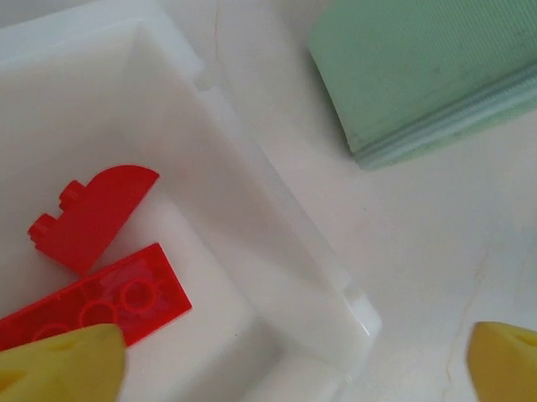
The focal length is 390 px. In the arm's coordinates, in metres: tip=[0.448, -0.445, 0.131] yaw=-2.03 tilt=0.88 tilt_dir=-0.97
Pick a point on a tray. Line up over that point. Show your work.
Tray: pixel (268, 245)
Spot straight below the gripper: (182, 332)
Error right in the picture ≈ 0.018 m
Error up in the picture ≈ 0.035 m
Picture right, in the arm's axes = (cos(yaw), sin(yaw)) = (cos(-2.03), sin(-2.03)) = (-0.443, -0.896)
Picture up, in the arm's axes = (-sin(yaw), cos(yaw)) = (0.896, -0.443)
Move = error right * picture right + error up * picture up = 0.018 * (-0.443, -0.896) + 0.035 * (0.896, -0.443) = (0.023, -0.032) m
Goal = tip + move = (0.448, -0.445) + (0.023, -0.032) = (0.471, -0.477) m
Distance to move = sqrt(0.023^2 + (-0.032)^2) = 0.039 m
Lined up to begin with (within 0.02 m)? 0.039 >= 0.02, so no
